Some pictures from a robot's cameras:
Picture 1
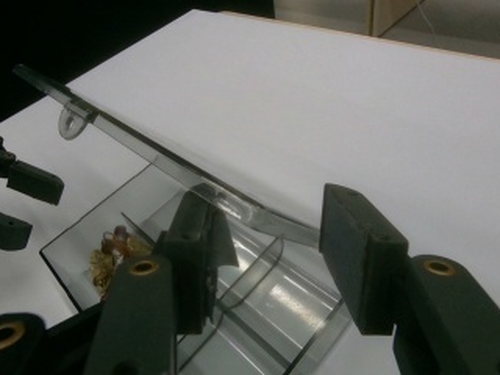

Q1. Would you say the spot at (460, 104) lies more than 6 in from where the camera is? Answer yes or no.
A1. Yes

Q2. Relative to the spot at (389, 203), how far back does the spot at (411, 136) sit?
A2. ~1.6 in

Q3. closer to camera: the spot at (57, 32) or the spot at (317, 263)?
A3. The spot at (317, 263)

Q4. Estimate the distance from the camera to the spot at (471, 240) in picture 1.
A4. ~9.0 in

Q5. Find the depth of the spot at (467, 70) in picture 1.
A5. ~13.5 in

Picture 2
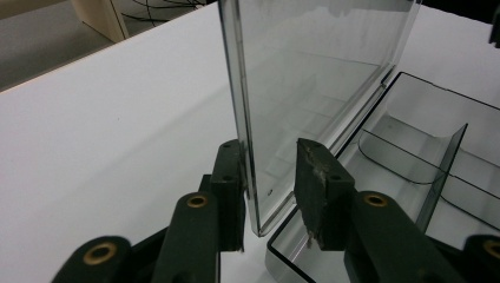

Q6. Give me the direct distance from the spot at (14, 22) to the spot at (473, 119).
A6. ~67.6 in

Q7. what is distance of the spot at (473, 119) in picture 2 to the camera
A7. ~7.6 in

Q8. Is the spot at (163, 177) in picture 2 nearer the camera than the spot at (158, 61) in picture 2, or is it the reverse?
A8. The spot at (163, 177) in picture 2

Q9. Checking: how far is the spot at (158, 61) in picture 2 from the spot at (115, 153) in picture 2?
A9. ~5.2 in

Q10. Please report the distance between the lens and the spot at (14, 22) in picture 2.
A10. ~47.3 in

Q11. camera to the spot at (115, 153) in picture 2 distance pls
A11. ~8.2 in

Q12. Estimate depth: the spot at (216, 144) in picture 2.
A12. ~8.5 in

